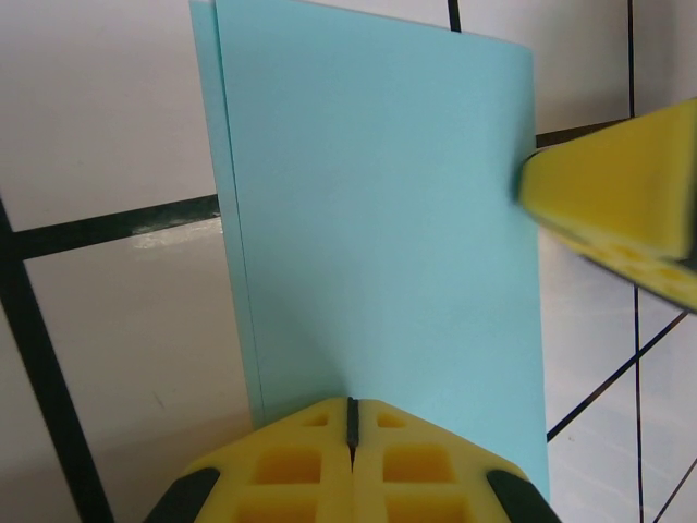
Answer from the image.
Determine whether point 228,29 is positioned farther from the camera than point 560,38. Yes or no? no
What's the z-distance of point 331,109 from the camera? 8.7 centimetres
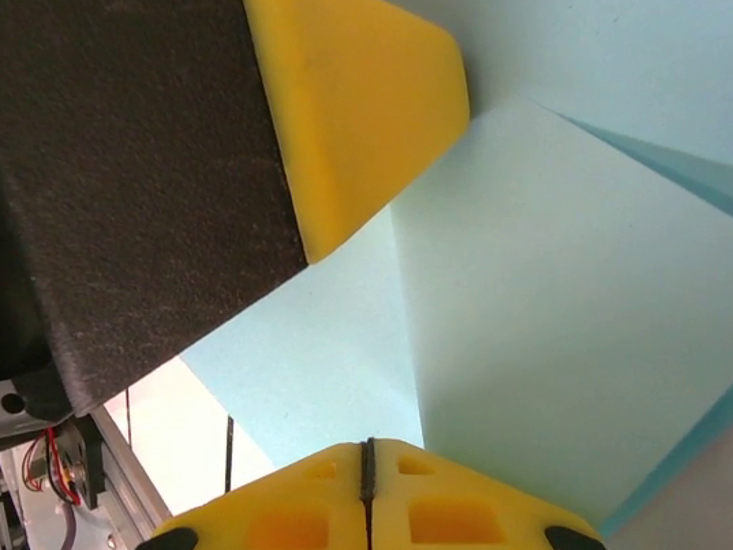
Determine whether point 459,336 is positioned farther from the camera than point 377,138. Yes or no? yes
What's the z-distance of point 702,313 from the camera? 7.0 centimetres
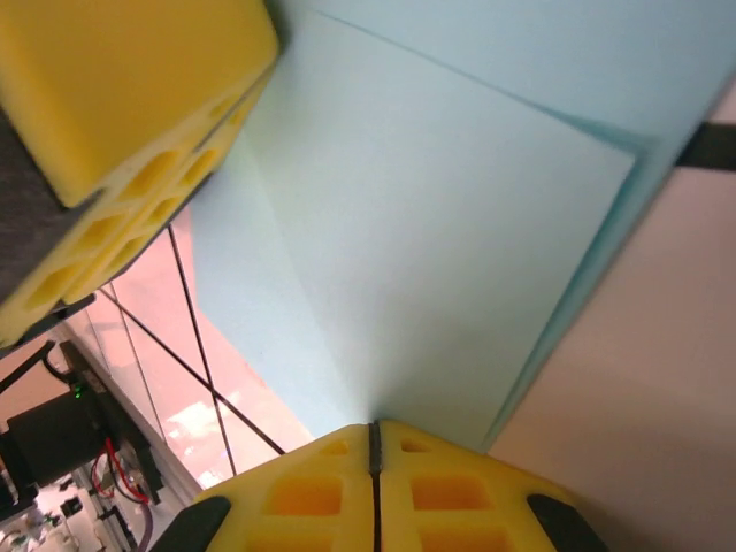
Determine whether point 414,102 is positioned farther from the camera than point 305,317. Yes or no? no
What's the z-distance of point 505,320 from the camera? 6.3 centimetres
